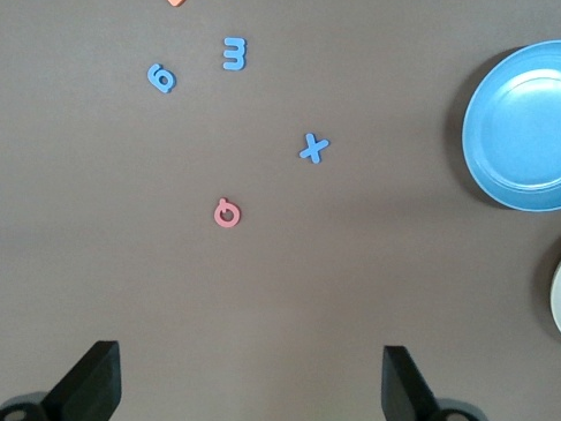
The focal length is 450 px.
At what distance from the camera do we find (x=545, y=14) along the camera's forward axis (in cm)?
50.3

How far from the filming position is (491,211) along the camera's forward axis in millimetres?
570

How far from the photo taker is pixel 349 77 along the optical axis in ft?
1.748

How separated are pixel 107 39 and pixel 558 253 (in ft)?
2.072

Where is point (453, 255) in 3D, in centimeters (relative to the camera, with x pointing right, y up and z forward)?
(22.7, -5.9, 58.8)

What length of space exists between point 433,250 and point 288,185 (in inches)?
8.26

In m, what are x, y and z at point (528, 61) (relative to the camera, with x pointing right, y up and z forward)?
(0.287, 0.173, 0.510)

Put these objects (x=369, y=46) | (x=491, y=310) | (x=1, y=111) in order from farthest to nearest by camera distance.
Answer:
(x=491, y=310), (x=1, y=111), (x=369, y=46)

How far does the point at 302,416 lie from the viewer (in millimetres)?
668

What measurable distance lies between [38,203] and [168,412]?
36.0 centimetres

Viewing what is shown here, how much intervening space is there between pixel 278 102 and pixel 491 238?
0.326m

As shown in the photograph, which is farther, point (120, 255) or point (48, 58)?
point (120, 255)

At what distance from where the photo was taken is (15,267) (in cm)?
62.4

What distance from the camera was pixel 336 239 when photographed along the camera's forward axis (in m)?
0.590

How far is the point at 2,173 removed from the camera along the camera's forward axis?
0.587 meters

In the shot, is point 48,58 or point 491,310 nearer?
point 48,58

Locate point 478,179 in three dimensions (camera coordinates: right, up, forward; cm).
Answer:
(23.9, 3.8, 53.5)

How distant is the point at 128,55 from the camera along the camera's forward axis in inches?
21.15

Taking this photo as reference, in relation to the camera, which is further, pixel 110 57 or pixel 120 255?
pixel 120 255

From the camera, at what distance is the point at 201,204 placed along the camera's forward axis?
1.921 ft

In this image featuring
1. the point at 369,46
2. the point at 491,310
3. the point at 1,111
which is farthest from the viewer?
the point at 491,310

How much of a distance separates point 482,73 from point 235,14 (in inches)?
11.85

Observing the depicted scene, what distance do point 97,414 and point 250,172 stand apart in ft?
1.472
